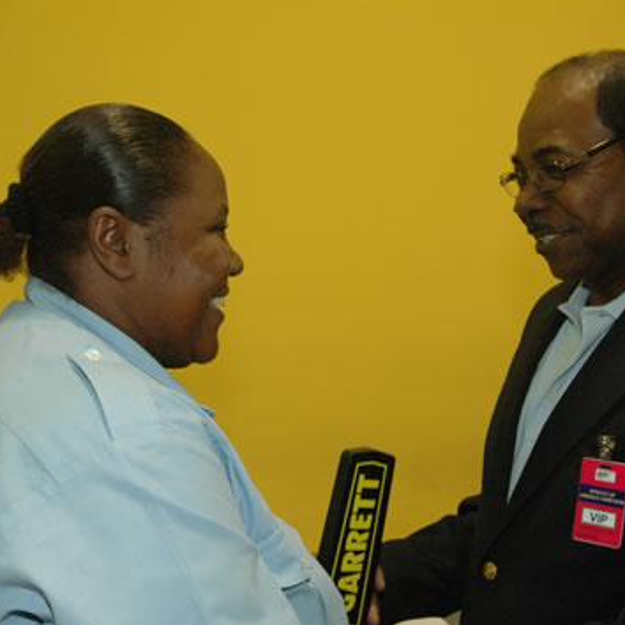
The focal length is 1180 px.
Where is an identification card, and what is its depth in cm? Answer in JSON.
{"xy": [602, 502], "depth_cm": 116.0}
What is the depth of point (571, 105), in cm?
122.5
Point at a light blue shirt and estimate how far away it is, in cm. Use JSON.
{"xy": [576, 353], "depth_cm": 127.9}
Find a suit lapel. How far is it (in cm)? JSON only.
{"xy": [516, 396], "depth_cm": 135.4}
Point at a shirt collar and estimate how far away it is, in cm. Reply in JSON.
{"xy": [103, 332], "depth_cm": 99.1}
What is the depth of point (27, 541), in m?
0.847
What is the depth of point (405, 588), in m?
1.403
